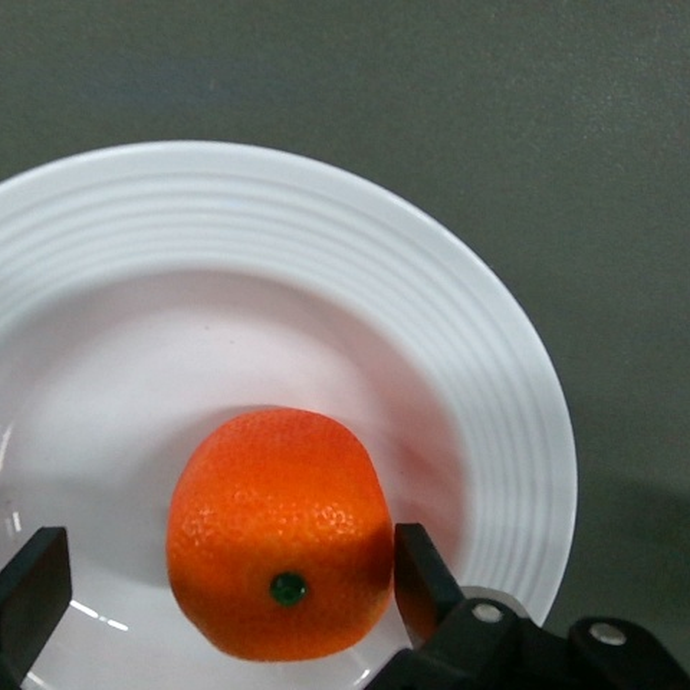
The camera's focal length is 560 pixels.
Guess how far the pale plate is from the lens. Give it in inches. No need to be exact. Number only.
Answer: 6
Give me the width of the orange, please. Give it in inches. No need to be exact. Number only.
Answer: 2
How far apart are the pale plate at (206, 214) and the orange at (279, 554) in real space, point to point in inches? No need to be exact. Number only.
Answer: 3
